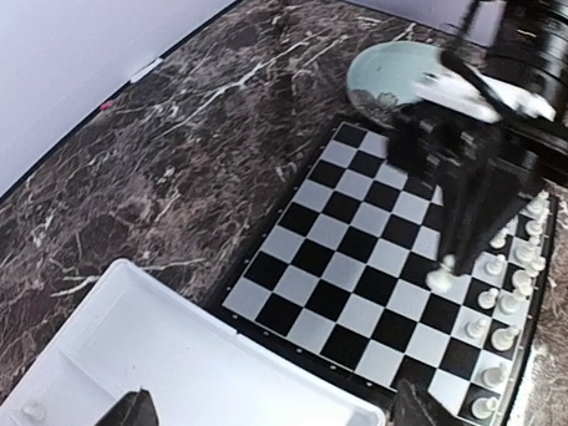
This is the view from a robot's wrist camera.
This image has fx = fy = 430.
From the camera's point of view, which is nearer: pixel (226, 16) or the board at (350, 246)?

Of the board at (350, 246) and pixel (226, 16), the one nearer the lens is the board at (350, 246).

distance camera pixel (208, 165)

Along the camera's viewing axis, pixel (208, 165) is 48.5 centimeters out.

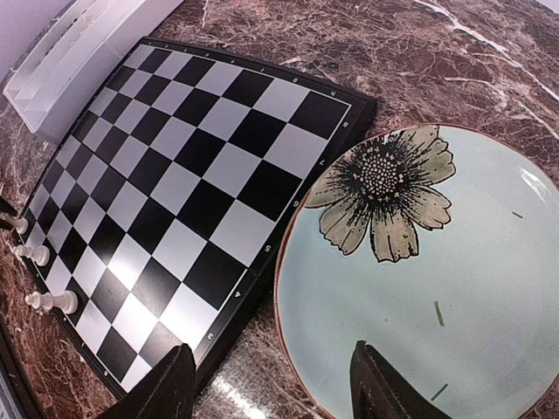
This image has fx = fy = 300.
From the camera's point of view, which is nearer: pixel (500, 85) or pixel (421, 268)?

Of pixel (421, 268) and pixel (500, 85), the one nearer the lens is pixel (421, 268).

distance camera the green plate at (463, 289)

Along the camera's viewing axis, the green plate at (463, 289) is 14.7 centimeters out.

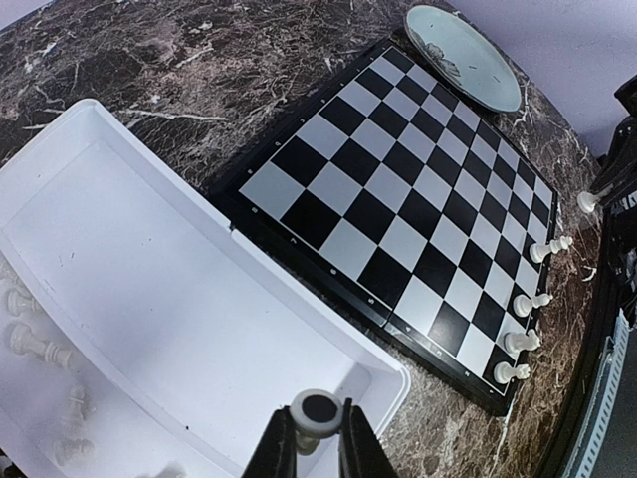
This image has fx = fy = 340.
From the camera's point of view, which is nearer: pixel (329, 22) or the tray at (149, 259)?

Of the tray at (149, 259) and pixel (329, 22), the one nearer the lens is the tray at (149, 259).

distance camera pixel (408, 132)

Along the camera's viewing axis, pixel (408, 132) is 28.3 centimeters out.

